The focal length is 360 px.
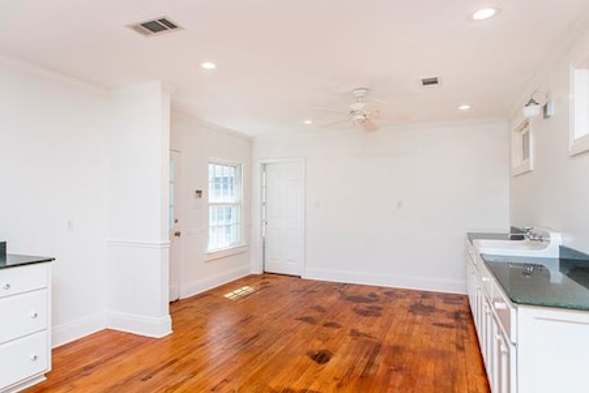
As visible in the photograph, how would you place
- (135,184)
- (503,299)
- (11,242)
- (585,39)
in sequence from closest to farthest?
(503,299) < (585,39) < (11,242) < (135,184)

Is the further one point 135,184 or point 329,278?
point 329,278

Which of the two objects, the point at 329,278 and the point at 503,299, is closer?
the point at 503,299

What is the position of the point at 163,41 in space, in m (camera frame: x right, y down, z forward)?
(-0.98, -1.17, 2.69)

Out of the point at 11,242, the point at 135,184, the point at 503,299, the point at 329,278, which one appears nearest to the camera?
the point at 503,299

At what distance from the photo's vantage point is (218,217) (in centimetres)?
600

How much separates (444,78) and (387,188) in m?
2.47

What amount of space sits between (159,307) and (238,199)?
3.07 m

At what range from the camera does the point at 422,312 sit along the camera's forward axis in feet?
14.8

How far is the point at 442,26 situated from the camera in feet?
8.25

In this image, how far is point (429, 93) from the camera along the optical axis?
13.3ft

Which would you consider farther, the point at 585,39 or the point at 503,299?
the point at 585,39

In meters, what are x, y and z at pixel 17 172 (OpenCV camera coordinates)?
(-2.41, -0.20, 3.08)

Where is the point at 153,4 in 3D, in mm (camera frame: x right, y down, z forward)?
(-862, -1169, 2184)

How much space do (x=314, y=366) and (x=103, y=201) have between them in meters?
2.74

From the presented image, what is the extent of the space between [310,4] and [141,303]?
320cm

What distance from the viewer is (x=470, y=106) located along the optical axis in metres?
4.61

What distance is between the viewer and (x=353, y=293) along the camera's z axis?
5.40m

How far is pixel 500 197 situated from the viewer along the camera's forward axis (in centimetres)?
527

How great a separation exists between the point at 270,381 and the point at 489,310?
169 centimetres

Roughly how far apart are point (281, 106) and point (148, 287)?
8.55ft

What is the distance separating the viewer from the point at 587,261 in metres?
2.40

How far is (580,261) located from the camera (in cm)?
250
